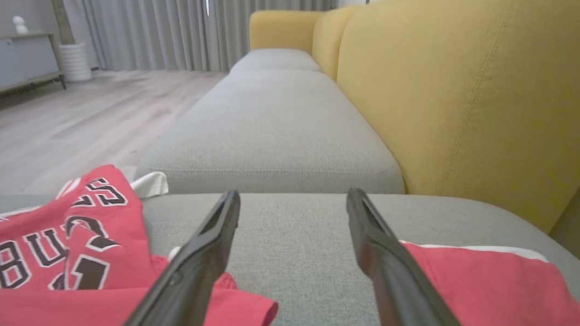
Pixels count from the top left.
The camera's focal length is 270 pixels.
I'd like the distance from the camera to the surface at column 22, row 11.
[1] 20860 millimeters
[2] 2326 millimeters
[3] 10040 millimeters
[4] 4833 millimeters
2
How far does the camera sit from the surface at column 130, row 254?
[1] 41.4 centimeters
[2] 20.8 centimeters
2
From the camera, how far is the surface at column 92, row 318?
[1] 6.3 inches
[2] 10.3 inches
1
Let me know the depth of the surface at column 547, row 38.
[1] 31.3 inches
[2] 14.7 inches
2
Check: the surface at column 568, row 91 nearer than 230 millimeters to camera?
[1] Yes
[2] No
2
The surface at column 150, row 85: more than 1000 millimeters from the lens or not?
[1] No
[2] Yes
2
